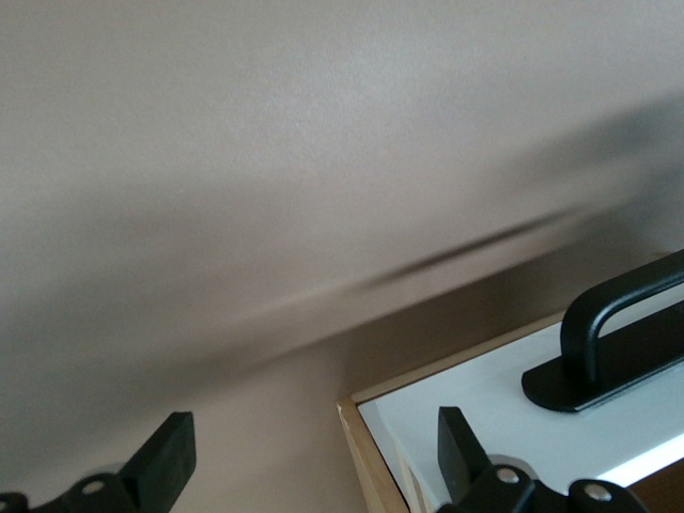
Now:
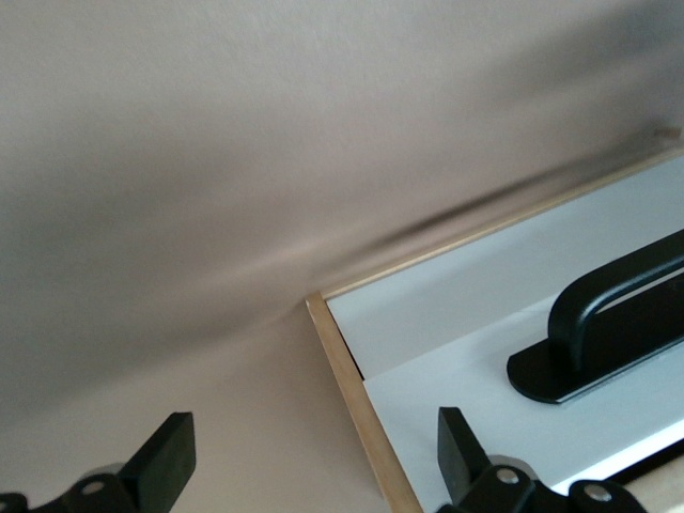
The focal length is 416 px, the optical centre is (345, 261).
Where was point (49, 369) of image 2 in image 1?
[91, 465]
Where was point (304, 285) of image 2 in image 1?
[335, 389]
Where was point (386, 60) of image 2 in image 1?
[418, 196]
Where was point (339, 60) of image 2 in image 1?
[379, 196]
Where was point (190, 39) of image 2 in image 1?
[259, 179]
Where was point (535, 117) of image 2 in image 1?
[545, 242]
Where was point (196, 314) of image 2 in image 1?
[234, 415]
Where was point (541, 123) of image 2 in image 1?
[550, 247]
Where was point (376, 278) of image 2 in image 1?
[403, 384]
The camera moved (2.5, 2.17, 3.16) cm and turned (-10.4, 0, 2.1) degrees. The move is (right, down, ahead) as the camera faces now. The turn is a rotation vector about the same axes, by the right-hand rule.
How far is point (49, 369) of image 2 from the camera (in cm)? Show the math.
Same point in image 1: (91, 465)
Lens distortion: small
Corrected for the turn = (91, 465) rotated by (10.4, 0, -2.1) degrees = (114, 386)
Disparity in x = 114 - 49 = 65 px
Pixels from centre = 114 - 345 = -231 px
Depth = (focal length * move right - pixels from centre * move ahead) / disparity = (416 * 2.5 - (-231) * 3.16) / 65 = (1040 - (-729.96)) / 65 = 1769.96 / 65 = 27.2 cm
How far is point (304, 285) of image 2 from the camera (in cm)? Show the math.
Same point in image 1: (335, 389)
Lens distortion: small
Corrected for the turn = (335, 389) rotated by (10.4, 0, -2.1) degrees = (339, 310)
Disparity in x = 339 - 304 = 35 px
Pixels from centre = 339 - 345 = -6 px
Depth = (focal length * move right - pixels from centre * move ahead) / disparity = (416 * 2.5 - (-6) * 3.16) / 35 = (1040 - (-18.96)) / 35 = 1058.96 / 35 = 30.3 cm
